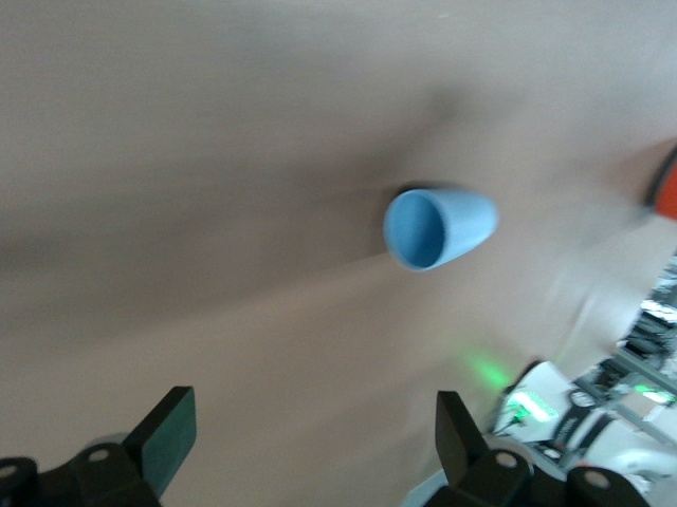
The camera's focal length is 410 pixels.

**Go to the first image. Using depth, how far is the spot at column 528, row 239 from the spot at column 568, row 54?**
0.261 m.

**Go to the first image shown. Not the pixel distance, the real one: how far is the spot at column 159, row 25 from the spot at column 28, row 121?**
0.088 m.

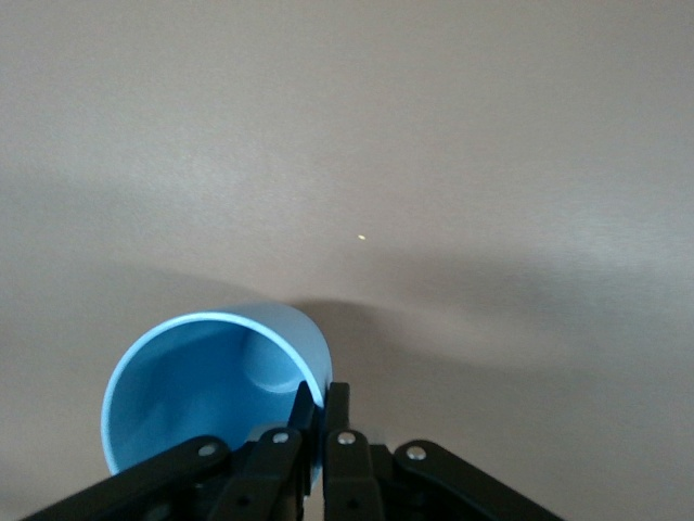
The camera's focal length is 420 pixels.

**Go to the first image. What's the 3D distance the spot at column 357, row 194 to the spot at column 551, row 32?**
0.282 m.

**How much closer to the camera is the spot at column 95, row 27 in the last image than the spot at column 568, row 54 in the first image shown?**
0.226 m.

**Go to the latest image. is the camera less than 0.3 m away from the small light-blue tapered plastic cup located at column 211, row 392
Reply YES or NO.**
YES.

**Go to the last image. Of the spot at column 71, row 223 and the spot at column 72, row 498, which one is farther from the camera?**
The spot at column 71, row 223.

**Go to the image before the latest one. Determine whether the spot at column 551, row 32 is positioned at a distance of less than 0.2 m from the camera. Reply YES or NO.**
NO.

